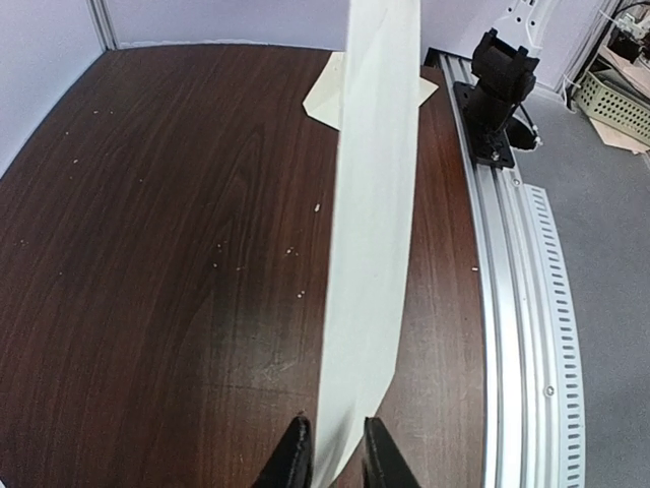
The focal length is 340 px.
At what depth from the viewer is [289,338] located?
29.8cm

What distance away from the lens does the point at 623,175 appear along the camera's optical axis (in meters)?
0.476

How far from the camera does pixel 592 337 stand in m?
0.317

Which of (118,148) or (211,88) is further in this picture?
(211,88)

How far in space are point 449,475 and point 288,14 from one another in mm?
727

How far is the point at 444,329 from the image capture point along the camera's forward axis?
31.4 centimetres

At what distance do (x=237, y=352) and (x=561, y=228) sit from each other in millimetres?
422

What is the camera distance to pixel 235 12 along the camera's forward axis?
531 mm

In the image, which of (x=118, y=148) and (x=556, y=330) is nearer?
(x=556, y=330)

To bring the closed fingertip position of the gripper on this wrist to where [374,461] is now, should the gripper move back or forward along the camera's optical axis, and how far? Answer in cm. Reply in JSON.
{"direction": "back", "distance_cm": 2.4}

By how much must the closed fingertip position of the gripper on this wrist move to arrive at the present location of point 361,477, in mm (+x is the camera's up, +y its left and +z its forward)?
(-133, -22, 151)

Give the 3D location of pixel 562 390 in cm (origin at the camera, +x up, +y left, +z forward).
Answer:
(-14.3, -24.0, 28.6)

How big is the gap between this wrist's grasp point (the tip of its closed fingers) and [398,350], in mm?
218

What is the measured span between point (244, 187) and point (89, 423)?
298 mm

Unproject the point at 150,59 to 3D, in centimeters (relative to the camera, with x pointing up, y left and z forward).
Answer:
(36.6, 34.4, 50.9)

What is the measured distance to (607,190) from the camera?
0.445 metres

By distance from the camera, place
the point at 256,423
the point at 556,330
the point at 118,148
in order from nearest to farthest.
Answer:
1. the point at 256,423
2. the point at 556,330
3. the point at 118,148

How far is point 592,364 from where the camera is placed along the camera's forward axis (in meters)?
0.301

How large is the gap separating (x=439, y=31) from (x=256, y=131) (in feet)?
1.385

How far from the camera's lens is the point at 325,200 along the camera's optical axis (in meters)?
0.375

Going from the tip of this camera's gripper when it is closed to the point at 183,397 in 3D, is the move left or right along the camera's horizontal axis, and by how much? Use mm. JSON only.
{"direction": "left", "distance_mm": 132}

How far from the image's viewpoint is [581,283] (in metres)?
0.351

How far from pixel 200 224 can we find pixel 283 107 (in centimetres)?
21.6

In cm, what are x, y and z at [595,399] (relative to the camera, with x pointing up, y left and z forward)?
(-16.1, -29.2, 28.1)

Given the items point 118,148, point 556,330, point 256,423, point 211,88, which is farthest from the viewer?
point 211,88

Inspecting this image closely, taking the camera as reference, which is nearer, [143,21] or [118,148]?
[118,148]

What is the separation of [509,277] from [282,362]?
0.842ft
